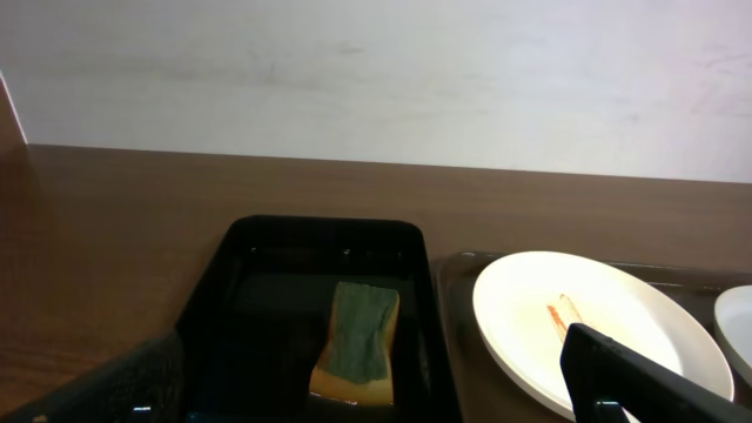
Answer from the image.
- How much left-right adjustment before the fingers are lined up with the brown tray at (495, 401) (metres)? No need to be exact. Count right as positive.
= 0.09
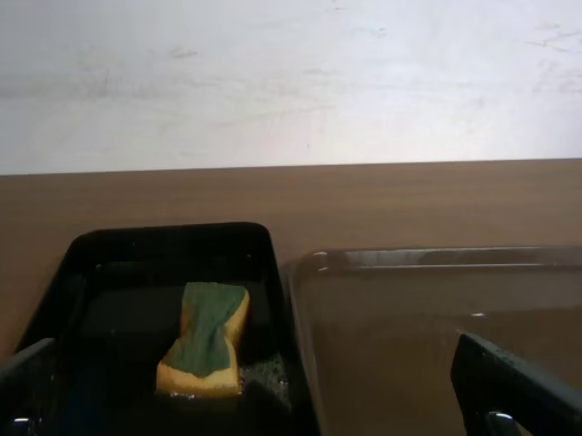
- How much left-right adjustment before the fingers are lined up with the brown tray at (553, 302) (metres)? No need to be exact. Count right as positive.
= 0.27
